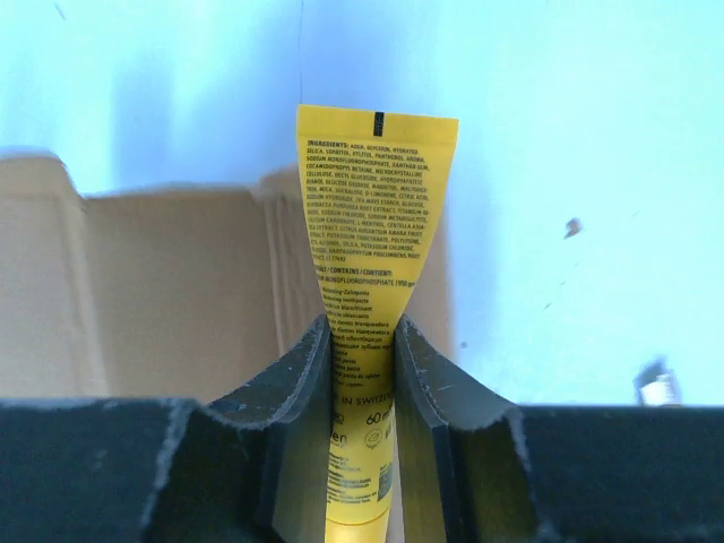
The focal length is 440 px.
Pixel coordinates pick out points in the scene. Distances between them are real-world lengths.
What is the distance between pixel (468, 447) and pixel (118, 494), measured point to point? ~0.031 meters.
distance camera pixel (410, 147) ~0.129 meters.
Is pixel (694, 186) located more distant from the camera compared to pixel (468, 447)? Return a boolean. True
